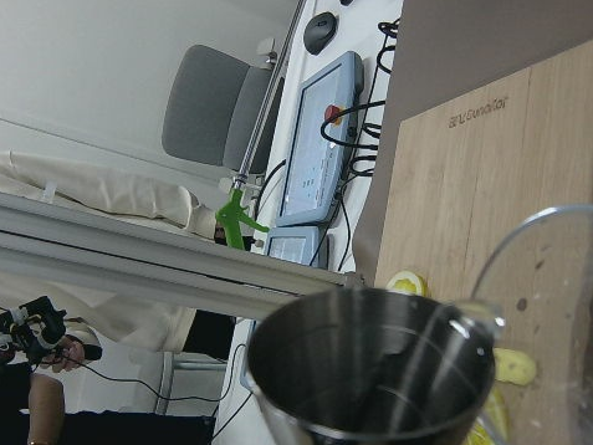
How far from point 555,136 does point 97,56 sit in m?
2.371

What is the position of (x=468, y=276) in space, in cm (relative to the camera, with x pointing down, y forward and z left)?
(4.1, 43.3, -13.0)

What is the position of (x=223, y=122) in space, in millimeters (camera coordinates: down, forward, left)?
(-394, 2286, 288)

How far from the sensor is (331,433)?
14.9 centimetres

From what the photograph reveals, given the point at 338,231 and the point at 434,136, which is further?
the point at 338,231

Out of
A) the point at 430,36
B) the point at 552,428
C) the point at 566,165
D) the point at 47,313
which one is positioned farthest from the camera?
the point at 47,313

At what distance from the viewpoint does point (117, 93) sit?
8.089ft

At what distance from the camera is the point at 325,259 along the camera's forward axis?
0.927 meters

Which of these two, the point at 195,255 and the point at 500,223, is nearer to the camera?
the point at 500,223

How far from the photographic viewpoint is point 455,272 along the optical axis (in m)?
0.448

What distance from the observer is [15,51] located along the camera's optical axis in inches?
91.03

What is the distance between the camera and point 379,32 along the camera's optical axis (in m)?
0.961

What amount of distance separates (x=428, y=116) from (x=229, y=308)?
0.260m

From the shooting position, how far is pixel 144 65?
251.8 centimetres

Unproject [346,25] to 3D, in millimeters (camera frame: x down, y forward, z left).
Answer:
(-378, 1106, -95)

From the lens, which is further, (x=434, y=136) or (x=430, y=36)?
(x=430, y=36)

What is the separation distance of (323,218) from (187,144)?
4.665 feet

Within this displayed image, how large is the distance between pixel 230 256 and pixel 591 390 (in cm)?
40.4

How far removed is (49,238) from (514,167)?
37.3 cm

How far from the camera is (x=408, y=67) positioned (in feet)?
2.074

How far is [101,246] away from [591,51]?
0.405 m

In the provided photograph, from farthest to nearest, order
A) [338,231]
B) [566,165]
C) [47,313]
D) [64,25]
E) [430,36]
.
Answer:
[64,25] > [47,313] > [338,231] > [430,36] > [566,165]

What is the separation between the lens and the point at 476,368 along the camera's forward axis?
0.166 m
